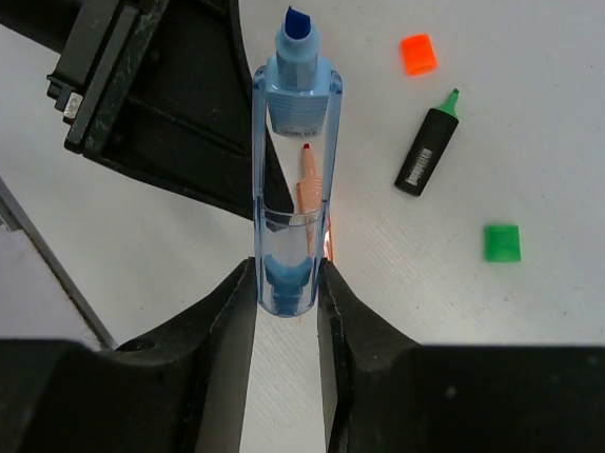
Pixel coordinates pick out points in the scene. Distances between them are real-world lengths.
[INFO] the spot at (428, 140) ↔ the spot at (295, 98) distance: 25.6 centimetres
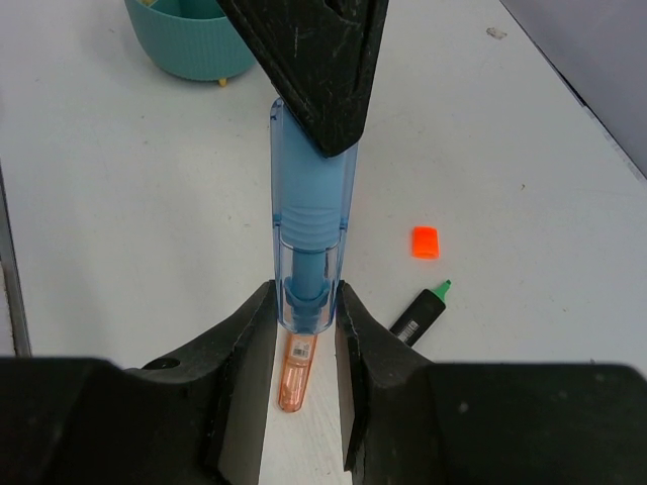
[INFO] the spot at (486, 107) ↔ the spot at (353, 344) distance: 51.9 centimetres
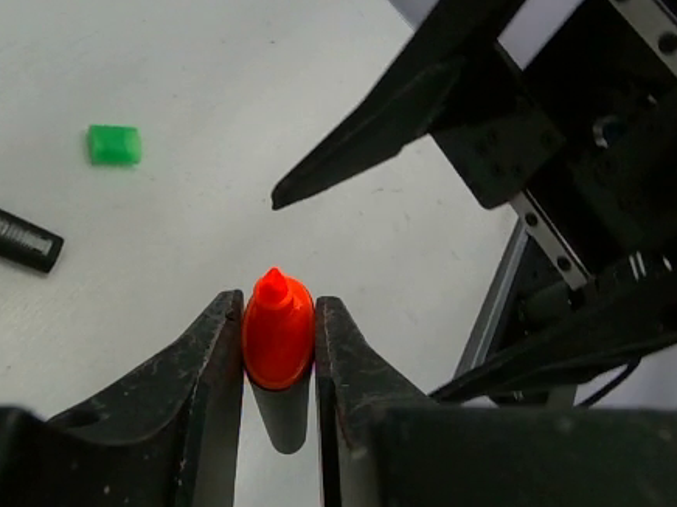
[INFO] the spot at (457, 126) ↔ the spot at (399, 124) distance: 3.1 centimetres
